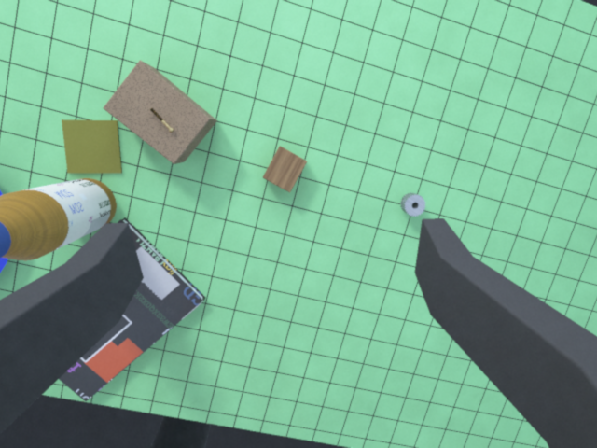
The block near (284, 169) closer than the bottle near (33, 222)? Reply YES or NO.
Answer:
NO.
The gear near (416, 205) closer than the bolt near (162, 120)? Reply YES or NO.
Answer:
NO.
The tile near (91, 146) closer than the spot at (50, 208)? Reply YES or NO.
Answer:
NO.
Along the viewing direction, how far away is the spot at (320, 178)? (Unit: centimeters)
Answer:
~43.8 cm.
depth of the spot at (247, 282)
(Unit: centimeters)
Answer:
~45.8 cm.
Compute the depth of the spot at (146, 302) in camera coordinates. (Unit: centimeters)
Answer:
~44.6 cm.
